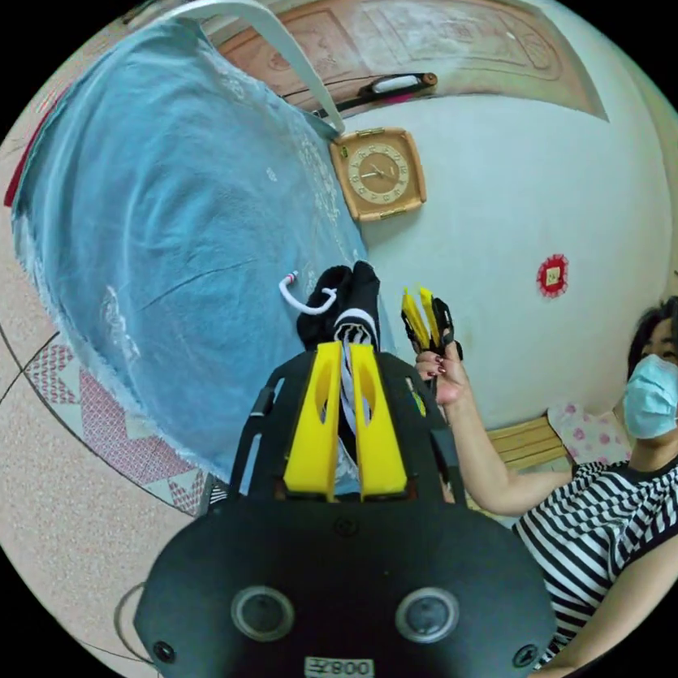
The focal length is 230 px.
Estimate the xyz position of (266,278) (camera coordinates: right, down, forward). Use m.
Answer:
(-0.088, -0.075, 0.268)

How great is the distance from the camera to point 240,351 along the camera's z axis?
0.228 meters

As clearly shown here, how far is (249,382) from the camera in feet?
0.779

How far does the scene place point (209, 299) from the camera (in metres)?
0.201

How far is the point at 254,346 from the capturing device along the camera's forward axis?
236 mm

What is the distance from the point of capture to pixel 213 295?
20.3 cm

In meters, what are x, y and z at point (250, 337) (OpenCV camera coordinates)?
(-0.094, -0.003, 0.234)

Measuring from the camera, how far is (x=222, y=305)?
0.212 metres

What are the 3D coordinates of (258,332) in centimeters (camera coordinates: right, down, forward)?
(-8.7, -0.8, 24.0)

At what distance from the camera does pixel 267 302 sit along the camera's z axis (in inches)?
10.20

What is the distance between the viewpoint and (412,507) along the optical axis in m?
0.047

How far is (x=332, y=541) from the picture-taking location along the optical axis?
0.133ft
